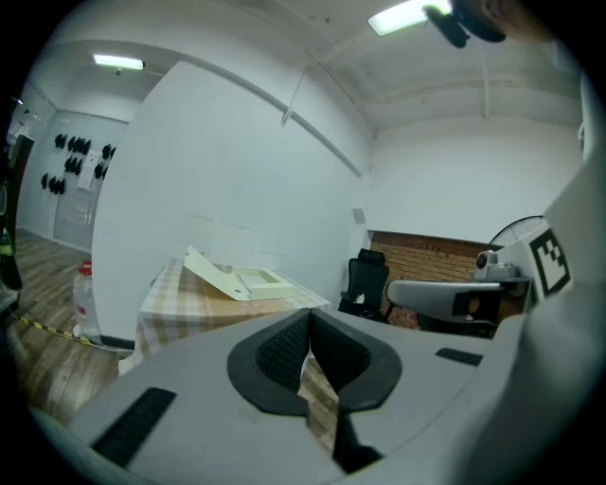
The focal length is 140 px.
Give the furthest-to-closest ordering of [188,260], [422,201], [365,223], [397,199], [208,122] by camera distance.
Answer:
[365,223], [397,199], [422,201], [208,122], [188,260]

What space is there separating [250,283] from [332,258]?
43.89 inches

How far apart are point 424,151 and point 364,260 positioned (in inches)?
63.28

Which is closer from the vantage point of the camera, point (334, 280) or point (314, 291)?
point (314, 291)

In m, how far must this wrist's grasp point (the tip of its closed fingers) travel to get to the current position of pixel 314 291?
1.506

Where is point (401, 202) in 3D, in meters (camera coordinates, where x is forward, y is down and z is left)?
(1.485, -0.460, -1.140)

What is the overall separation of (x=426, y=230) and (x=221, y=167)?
1.925m

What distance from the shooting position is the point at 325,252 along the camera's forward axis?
1.547 m

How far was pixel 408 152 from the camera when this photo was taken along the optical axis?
1458 mm

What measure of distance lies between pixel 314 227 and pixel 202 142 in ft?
3.784

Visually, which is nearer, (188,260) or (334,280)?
(188,260)

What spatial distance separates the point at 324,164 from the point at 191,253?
138.2cm

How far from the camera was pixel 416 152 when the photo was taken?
1.379m

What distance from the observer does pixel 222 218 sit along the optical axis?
2.844 ft

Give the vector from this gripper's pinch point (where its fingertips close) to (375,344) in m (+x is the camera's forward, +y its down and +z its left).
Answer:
(-0.055, -0.005, -0.025)

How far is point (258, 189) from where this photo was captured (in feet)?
3.275

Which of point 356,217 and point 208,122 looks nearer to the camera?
point 208,122

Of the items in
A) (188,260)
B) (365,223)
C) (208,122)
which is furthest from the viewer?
(365,223)

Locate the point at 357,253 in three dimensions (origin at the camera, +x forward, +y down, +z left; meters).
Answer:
(1.782, 0.163, -0.678)

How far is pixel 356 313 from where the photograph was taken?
1349 mm

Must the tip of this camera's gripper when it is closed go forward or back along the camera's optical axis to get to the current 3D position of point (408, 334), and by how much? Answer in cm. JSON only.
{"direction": "back", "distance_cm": 5.4}

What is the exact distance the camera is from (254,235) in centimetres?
102.7

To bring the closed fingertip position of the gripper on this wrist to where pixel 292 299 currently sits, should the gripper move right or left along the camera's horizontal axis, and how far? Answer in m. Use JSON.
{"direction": "left", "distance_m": 0.071}

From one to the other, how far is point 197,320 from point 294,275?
39.69 inches

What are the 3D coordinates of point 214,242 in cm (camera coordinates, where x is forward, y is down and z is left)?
(85.5, 0.8, 60.0)

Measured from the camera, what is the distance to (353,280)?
1.626 meters

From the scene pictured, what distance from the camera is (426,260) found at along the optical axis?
1.313 metres
